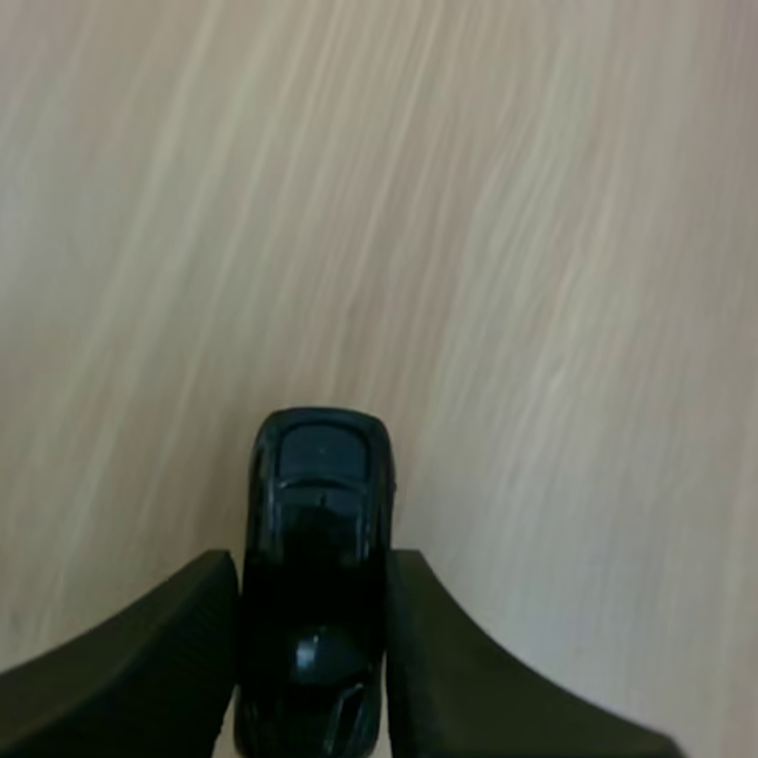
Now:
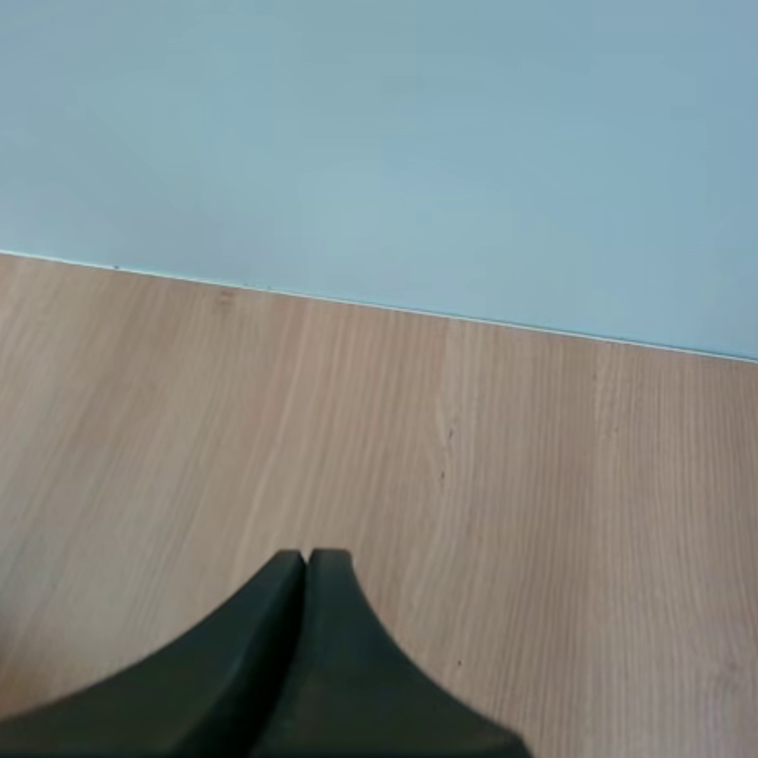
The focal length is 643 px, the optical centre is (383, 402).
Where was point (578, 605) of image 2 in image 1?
[755, 303]
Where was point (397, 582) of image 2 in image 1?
[464, 224]
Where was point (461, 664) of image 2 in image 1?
[563, 373]
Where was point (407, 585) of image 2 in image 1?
[481, 232]
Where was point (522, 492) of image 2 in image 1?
[687, 108]
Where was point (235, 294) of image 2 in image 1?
out of view
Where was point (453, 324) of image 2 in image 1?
out of view
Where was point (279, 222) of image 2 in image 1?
out of view
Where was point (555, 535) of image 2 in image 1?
[732, 187]
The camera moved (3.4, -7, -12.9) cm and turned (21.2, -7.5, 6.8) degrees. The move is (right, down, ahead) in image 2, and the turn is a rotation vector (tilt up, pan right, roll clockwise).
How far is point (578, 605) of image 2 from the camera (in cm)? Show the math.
Same point in image 1: (755, 303)
Lens distortion: small
With the camera's turn undone = (755, 303) rotated by (-21.2, 7.5, -6.8) degrees = (876, 492)
Shift in x = 876 - 578 = 298 px
Pixels from centre = 876 - 383 = 493 px
Depth = (focal length · move right - pixels from centre · move ahead) / shift = (643 · 3.4 - 493 · (-12.9)) / 298 = (2186.2 - (-6359.7)) / 298 = 8545.9 / 298 = 28.7 cm
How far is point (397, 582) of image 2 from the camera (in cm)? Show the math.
Same point in image 1: (464, 224)
Lens distortion: small
With the camera's turn undone = (464, 224) rotated by (-21.2, 7.5, -6.8) degrees = (540, 452)
Shift in x = 540 - 397 = 143 px
Pixels from centre = 540 - 383 = 157 px
Depth = (focal length · move right - pixels from centre · move ahead) / shift = (643 · 3.4 - 157 · (-12.9)) / 143 = (2186.2 - (-2025.3)) / 143 = 4211.5 / 143 = 29.5 cm
